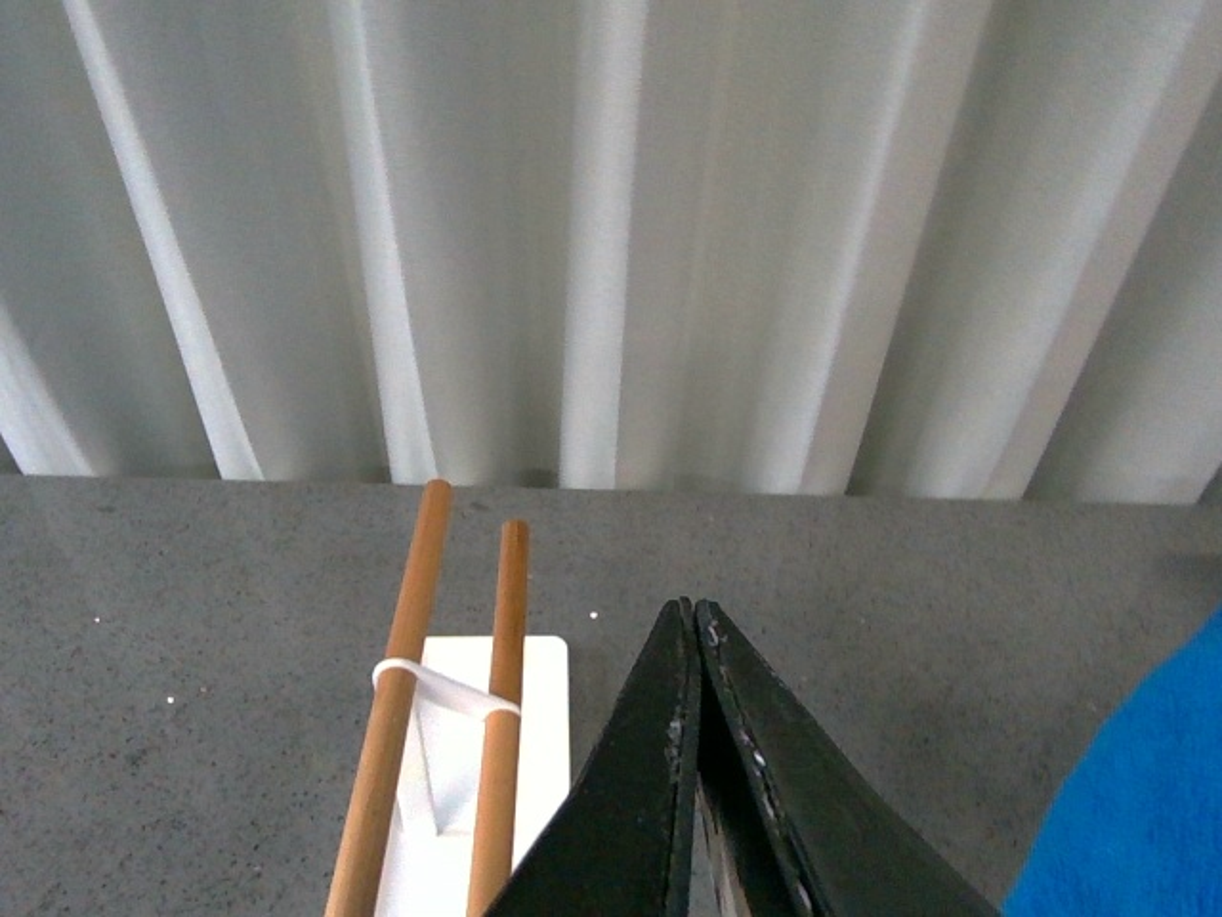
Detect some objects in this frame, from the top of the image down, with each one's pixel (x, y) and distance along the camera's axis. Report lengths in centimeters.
- white curtain: [909, 247], 52.4 cm
- brown wooden stick: [493, 835], 27.0 cm
- brown wooden stick: [361, 849], 24.0 cm
- white rectangular board: [426, 864], 37.3 cm

